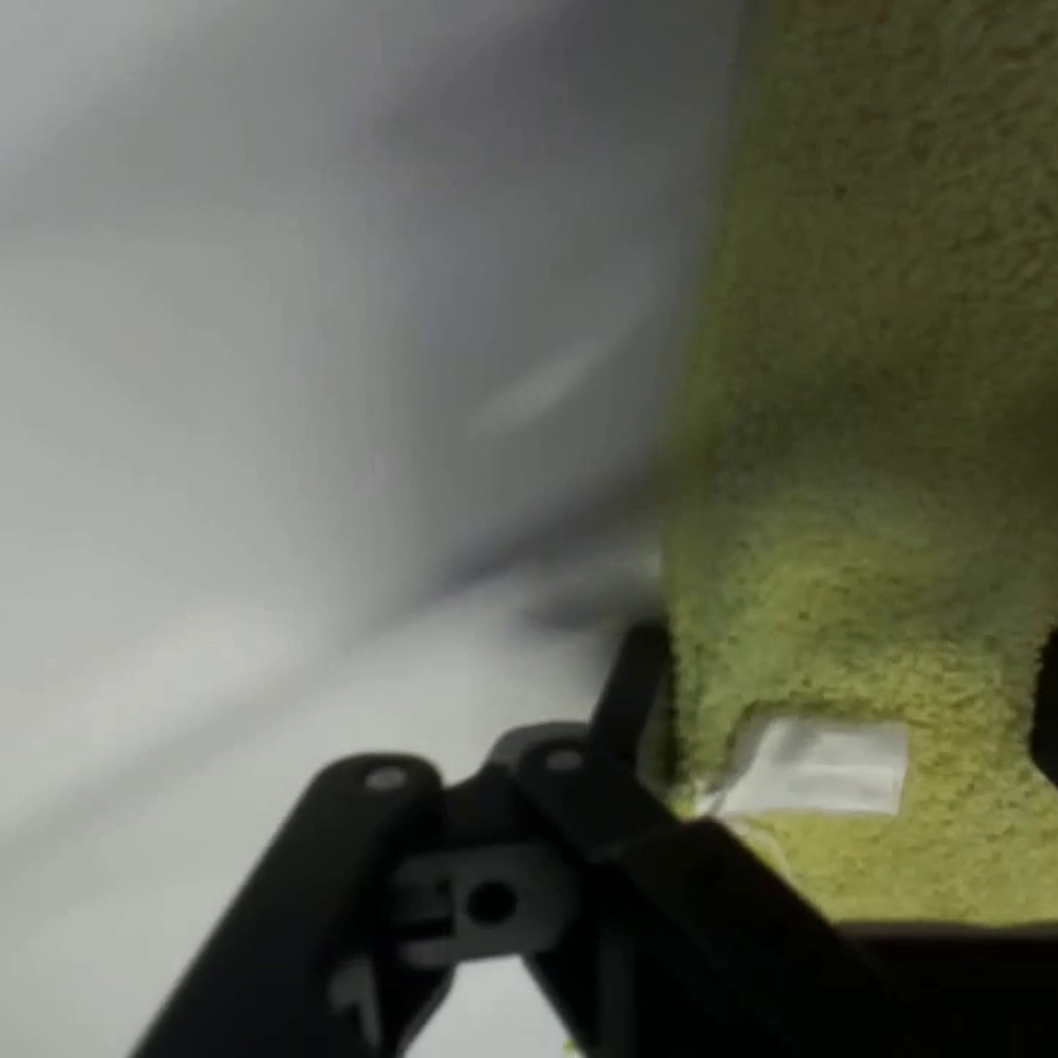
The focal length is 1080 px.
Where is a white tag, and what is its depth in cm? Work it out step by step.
Location: (825, 766)
Endpoints: (723, 767), (909, 758)
Size in the image = √((909 − 723)² + (767 − 758)²) = 186 px
True size ≈ 2.7 cm
Depth = focal length × true size ÷ size in the image = 1080 × 2.7 ÷ 186 = 15.7 cm
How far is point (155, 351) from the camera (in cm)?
13.9
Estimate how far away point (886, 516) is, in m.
0.141
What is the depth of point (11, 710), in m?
0.164
